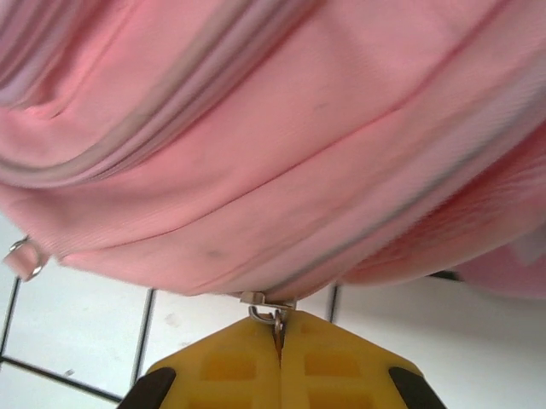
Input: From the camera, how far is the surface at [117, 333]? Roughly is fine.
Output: 191 mm
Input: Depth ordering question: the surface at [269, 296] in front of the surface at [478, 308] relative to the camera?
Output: yes
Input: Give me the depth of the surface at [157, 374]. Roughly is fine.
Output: 61 mm
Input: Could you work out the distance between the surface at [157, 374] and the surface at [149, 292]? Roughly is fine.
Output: 138 mm
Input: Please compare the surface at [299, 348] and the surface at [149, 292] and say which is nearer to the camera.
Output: the surface at [299, 348]
